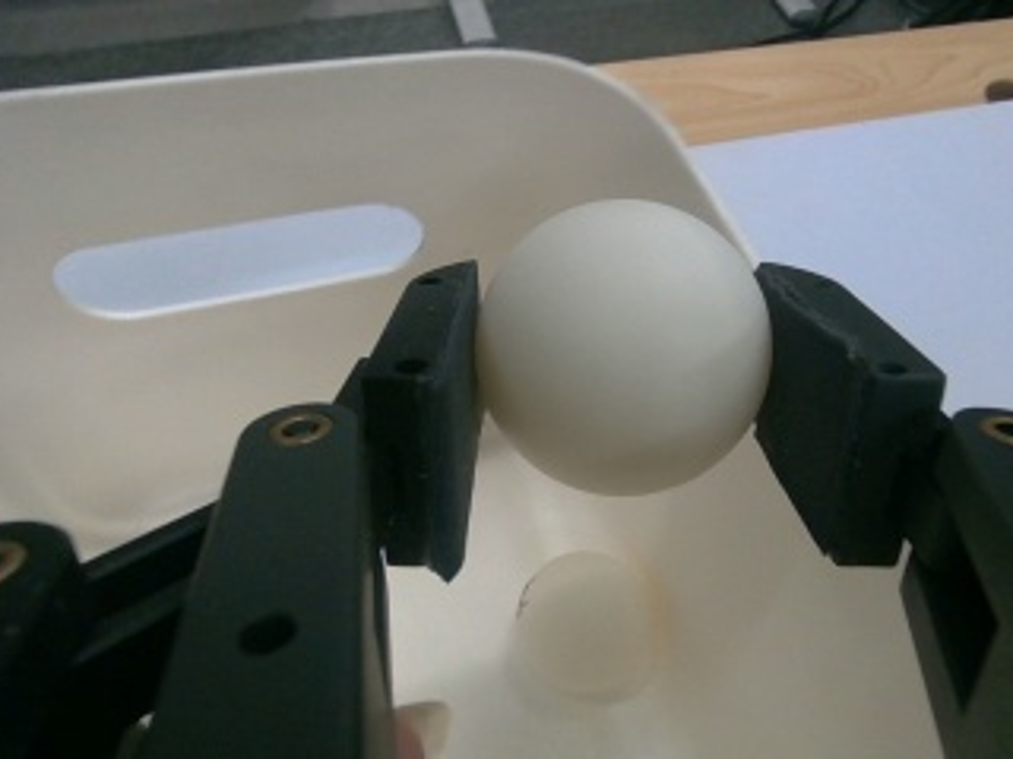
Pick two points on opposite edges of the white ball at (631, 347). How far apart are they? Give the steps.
Physical size: about 4.3 cm
Edges: (479, 347), (767, 347)
Size in pixels = 767 - 479 = 288 px
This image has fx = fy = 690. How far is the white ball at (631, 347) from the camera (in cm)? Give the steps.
Distance = focal length * physical size / size in pixels = 690 * 4.3 / 288 = 10.3 cm
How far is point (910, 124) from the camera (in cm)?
38.7
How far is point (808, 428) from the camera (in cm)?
9.3
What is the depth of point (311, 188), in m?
0.157
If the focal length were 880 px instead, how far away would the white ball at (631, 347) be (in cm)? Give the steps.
Distance = focal length * physical size / size in pixels = 880 * 4.3 / 288 = 13.1 cm
